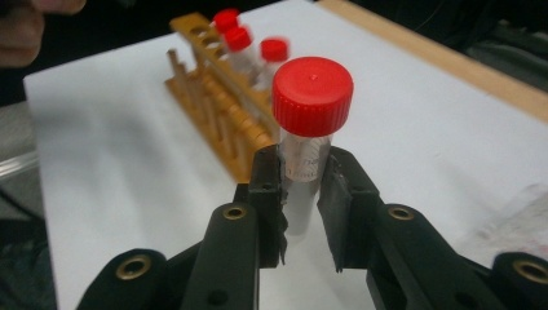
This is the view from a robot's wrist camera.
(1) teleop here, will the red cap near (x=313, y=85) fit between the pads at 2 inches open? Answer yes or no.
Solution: yes
